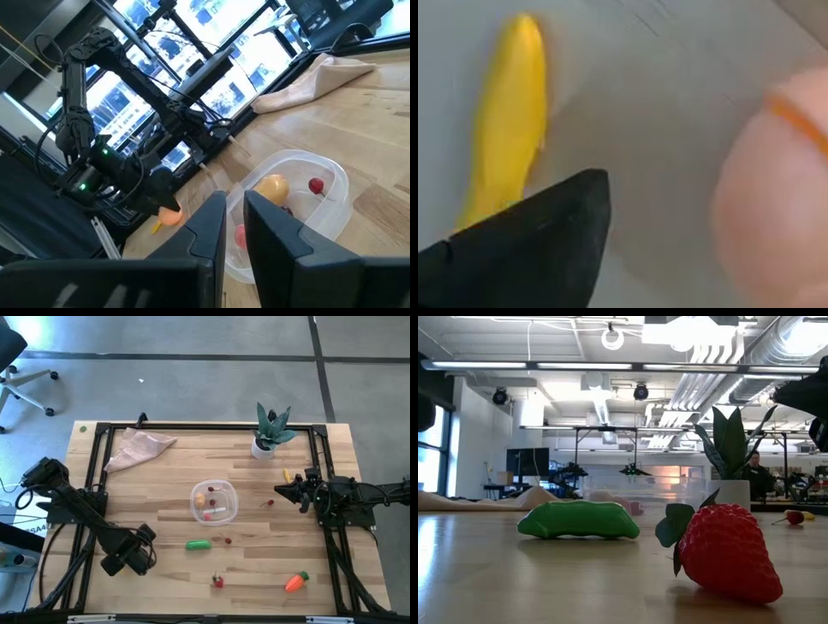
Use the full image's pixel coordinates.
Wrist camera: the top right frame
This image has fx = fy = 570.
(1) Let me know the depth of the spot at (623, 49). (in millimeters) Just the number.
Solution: 131
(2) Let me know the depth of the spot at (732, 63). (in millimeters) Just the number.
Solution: 126
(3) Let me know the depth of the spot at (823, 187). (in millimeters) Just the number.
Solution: 89
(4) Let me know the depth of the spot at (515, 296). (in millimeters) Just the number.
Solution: 80
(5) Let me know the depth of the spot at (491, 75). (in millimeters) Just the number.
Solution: 136
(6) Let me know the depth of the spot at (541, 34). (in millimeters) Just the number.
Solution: 135
